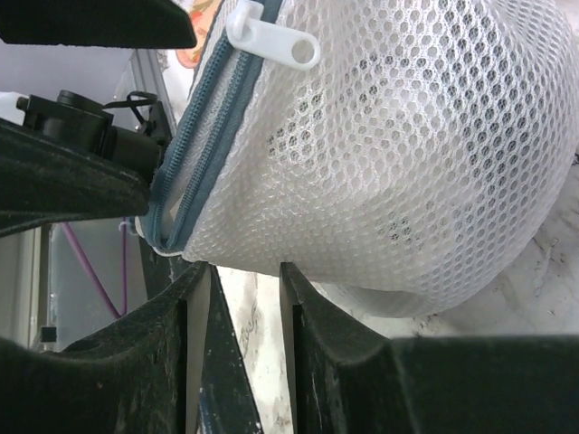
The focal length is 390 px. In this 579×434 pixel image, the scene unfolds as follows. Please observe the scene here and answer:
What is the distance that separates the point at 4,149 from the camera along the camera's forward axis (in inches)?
3.17

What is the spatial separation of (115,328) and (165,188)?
0.147 feet

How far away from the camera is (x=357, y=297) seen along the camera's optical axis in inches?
6.57

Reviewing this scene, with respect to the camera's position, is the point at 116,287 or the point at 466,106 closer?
the point at 466,106

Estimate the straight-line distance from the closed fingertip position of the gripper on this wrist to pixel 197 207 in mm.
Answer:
41

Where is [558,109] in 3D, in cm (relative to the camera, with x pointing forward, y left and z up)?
(12.0, -7.9, 3.1)

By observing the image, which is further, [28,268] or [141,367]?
[28,268]

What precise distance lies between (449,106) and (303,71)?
0.042 metres

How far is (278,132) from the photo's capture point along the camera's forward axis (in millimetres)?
107

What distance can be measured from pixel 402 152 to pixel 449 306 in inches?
2.72

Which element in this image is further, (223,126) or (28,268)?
(28,268)

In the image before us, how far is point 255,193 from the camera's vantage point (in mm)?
117

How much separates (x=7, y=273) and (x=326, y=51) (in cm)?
261.3

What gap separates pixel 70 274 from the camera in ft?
2.304

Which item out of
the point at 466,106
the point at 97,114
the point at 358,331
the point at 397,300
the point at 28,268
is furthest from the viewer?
the point at 28,268

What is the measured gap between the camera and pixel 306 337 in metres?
0.081

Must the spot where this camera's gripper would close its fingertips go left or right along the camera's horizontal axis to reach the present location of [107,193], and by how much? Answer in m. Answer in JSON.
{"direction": "left", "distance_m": 0.028}

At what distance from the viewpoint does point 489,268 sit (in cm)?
13.9

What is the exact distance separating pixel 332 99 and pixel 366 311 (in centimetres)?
10.0

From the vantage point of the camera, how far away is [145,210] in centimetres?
10.5

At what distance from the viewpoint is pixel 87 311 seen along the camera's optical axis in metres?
0.588

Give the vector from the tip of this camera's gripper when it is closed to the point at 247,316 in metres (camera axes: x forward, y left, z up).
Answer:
(0.149, 0.015, -0.056)

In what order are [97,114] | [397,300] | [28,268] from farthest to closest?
1. [28,268]
2. [97,114]
3. [397,300]

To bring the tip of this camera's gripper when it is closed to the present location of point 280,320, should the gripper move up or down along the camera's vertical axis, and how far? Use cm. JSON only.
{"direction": "down", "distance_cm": 5.2}

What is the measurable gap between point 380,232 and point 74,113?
34.3cm

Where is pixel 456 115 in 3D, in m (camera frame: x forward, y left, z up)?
(0.111, -0.046, 0.028)

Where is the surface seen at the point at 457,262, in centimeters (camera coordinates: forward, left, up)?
(13.3, -5.5, -1.5)
